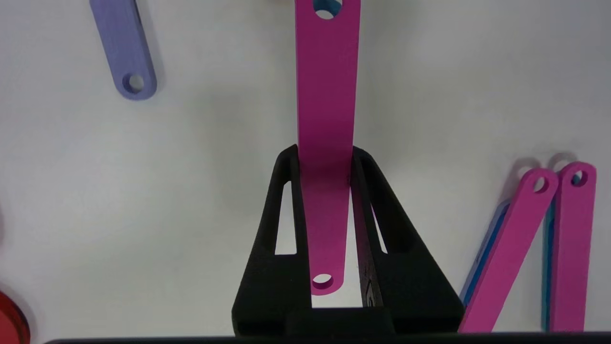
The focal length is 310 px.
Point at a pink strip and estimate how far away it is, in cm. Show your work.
Position in the image: (327, 95)
Edges: (298, 147), (352, 147)
Span in pixels = 352 - 298 = 54 px
Real span: about 2.0 cm
Distance = focal length * real span / span in pixels = 310 * 2.0 / 54 = 11.5 cm
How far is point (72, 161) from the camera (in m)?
0.17
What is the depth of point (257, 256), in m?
0.08
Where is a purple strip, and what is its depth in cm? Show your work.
Position in the image: (125, 48)
Edges: (105, 53), (146, 41)
Span in pixels = sqrt((146 - 105)^2 + (53 - 41)^2) = 43 px
Real span: about 2.0 cm
Distance = focal length * real span / span in pixels = 310 * 2.0 / 43 = 14.4 cm
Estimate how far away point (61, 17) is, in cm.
14.8
